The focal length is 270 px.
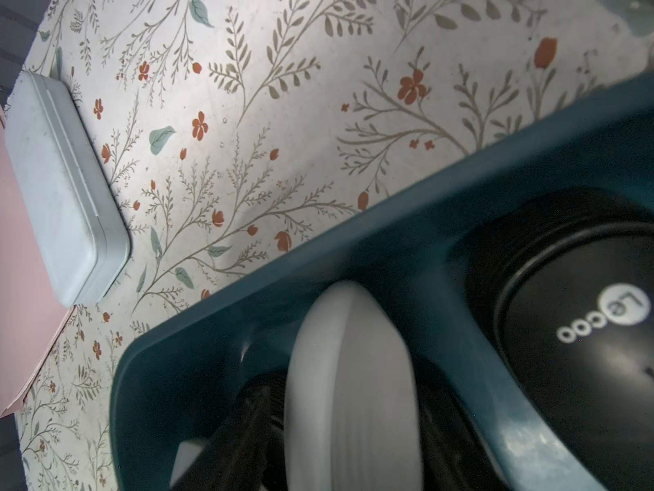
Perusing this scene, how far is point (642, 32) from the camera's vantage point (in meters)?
0.09

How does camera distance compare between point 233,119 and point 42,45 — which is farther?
point 42,45

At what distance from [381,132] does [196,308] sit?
4.13 inches

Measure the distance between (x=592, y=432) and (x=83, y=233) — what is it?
0.985 ft

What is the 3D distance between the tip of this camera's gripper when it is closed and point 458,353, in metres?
0.06

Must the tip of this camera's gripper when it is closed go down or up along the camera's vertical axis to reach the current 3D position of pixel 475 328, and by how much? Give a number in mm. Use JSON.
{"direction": "up", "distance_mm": 19}

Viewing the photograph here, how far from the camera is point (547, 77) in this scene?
0.10m

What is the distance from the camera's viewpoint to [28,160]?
25.5cm

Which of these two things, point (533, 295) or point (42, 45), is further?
point (42, 45)

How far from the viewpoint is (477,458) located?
0.204 feet

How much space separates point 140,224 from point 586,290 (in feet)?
0.89

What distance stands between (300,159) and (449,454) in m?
0.13

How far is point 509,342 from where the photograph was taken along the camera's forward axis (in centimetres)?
8.1

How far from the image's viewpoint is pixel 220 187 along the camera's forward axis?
182 millimetres

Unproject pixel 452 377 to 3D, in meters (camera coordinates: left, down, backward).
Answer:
(-0.053, 0.052, -0.115)

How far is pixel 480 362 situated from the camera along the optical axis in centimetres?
11.0

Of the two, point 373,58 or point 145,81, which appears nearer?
point 373,58

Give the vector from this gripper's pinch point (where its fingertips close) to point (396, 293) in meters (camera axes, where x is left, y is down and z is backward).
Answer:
(-0.029, -0.030, -0.030)

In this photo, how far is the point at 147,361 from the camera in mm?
124

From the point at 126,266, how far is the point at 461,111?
10.65 inches

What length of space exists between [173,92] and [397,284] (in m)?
0.20

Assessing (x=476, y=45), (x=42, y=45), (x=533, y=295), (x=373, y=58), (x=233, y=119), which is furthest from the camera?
(x=42, y=45)

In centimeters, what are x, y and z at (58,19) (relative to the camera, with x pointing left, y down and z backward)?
(26.9, -21.2, -28.2)

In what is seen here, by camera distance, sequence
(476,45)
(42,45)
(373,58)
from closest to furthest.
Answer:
(476,45)
(373,58)
(42,45)

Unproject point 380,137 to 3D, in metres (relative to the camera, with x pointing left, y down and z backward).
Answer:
(-0.025, -0.047, -0.129)

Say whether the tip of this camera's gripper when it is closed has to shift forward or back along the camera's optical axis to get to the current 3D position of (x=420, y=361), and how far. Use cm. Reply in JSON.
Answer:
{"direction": "forward", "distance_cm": 2.5}

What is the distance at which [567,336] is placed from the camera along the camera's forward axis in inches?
2.87
